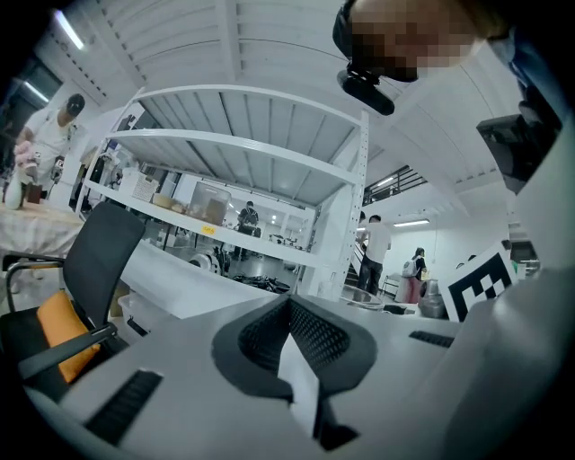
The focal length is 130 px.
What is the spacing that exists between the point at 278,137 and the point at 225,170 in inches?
19.57

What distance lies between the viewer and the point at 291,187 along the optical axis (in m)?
0.918

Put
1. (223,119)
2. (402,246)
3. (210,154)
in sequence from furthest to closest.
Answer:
(402,246) > (223,119) > (210,154)

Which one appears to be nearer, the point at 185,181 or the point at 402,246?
the point at 402,246

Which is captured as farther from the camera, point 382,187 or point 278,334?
point 382,187

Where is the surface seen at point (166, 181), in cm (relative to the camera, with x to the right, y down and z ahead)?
(-413.1, -163.6, 355.7)

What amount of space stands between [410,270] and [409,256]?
532 mm

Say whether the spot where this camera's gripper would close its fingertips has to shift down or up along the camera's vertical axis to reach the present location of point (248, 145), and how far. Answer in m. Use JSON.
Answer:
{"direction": "up", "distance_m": 0.426}

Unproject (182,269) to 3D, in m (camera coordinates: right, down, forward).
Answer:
(-0.801, 0.299, 0.860)

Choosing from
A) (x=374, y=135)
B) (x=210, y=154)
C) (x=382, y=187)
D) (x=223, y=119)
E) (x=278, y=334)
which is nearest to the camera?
(x=278, y=334)

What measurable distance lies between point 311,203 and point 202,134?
902mm

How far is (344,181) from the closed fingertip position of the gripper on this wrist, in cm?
61.3

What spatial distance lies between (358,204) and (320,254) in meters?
0.423

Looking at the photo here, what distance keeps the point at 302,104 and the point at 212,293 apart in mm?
1232

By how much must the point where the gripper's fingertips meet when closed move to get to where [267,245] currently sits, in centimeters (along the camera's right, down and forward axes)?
(-8.7, 0.7, 39.7)

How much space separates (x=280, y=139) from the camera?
0.992 m

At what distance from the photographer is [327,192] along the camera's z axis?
837mm

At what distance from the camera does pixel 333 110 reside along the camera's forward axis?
2.000 feet

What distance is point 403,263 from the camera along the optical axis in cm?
318.4

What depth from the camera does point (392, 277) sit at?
333.2 centimetres

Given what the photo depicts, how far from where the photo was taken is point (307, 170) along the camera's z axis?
65.1 cm

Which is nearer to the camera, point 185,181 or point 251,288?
point 251,288

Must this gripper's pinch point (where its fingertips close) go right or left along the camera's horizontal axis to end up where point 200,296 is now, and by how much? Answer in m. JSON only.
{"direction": "left", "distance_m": 0.494}

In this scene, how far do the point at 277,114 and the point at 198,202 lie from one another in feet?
2.546

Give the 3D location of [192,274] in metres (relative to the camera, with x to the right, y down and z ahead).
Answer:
(-0.700, 0.328, 0.849)

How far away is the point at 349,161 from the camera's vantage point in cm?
74.3

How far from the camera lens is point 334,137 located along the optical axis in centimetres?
80.9
